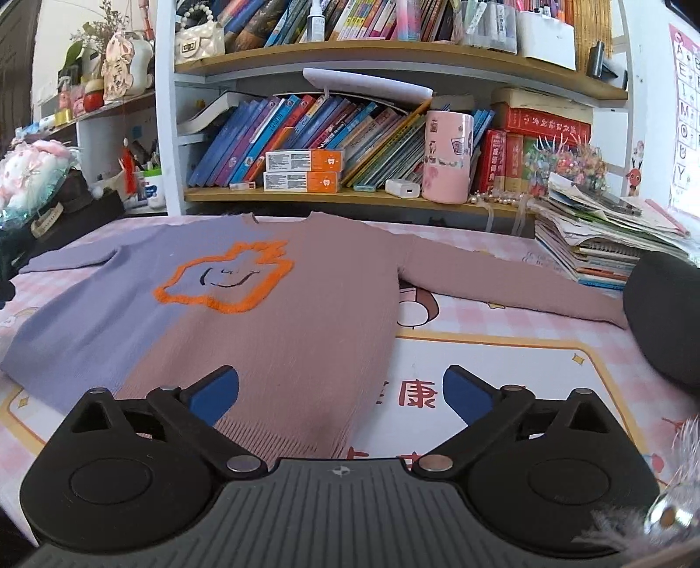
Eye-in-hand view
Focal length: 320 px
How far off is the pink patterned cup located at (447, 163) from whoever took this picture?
0.508 meters.
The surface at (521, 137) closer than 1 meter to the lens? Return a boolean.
True
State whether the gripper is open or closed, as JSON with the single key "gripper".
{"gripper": "open"}
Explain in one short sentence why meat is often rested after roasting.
Resting lets the juices redistribute so the meat stays moist when it is cut.
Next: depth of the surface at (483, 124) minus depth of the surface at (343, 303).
0.218 meters.
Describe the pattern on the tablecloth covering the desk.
The tablecloth has a pink and white checked pattern.
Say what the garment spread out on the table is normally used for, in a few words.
Wearing on the upper body
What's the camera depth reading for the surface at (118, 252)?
0.397 meters.
